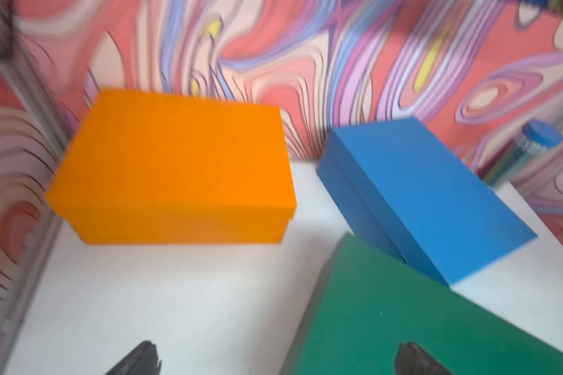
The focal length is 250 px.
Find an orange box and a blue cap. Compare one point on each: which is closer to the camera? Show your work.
Orange box: at (173, 171), depth: about 36.7 cm
Blue cap: at (538, 130), depth: about 47.3 cm
Comparison: 36.7 < 47.3
Closer to the camera: orange box
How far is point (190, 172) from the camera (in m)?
0.373
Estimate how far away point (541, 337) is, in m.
0.462
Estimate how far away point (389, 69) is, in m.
0.507
